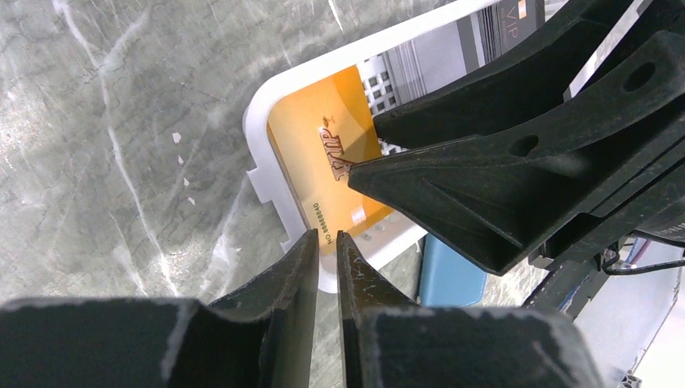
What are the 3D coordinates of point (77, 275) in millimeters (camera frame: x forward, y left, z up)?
(144, 110, -34)

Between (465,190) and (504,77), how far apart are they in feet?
0.17

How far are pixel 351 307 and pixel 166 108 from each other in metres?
0.12

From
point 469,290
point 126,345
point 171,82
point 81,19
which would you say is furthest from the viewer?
point 469,290

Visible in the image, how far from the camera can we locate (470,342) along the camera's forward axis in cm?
3.2

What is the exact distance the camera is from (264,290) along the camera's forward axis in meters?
0.08

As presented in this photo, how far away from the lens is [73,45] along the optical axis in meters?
0.13

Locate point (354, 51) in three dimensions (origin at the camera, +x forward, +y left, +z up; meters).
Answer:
(0.148, -0.005, 0.060)

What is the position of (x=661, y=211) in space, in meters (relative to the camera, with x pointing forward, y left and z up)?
(0.120, -0.110, -0.006)

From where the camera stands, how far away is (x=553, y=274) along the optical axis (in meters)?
0.41

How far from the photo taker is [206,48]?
6.03 inches

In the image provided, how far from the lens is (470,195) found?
14.3 cm

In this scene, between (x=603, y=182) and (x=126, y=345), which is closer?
(x=126, y=345)

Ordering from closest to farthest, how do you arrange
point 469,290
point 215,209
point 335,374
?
point 215,209 < point 335,374 < point 469,290

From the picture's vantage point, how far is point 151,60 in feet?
0.47

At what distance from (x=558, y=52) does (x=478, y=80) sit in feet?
0.10

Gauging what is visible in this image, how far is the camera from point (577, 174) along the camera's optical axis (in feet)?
0.37

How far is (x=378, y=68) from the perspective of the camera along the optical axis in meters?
0.19

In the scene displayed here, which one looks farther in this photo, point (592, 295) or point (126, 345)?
point (592, 295)

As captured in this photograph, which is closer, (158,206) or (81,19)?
(81,19)

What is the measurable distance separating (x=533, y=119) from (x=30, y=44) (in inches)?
6.84

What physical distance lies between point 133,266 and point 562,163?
6.88 inches

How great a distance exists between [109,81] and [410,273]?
21.6 cm
